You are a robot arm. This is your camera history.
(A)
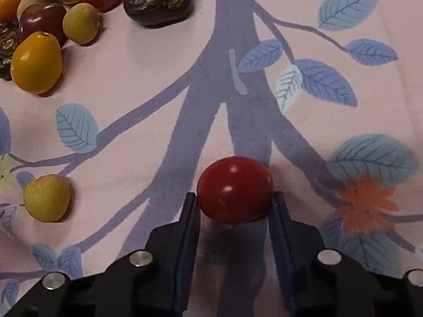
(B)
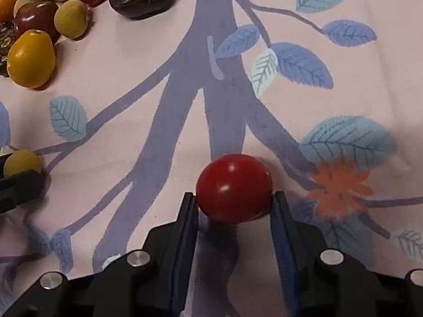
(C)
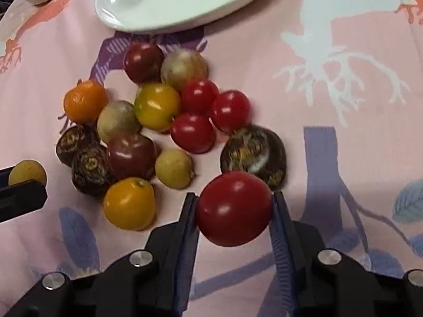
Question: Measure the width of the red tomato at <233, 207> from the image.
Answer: 2.9 centimeters

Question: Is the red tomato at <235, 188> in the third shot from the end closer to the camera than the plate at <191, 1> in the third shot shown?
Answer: yes

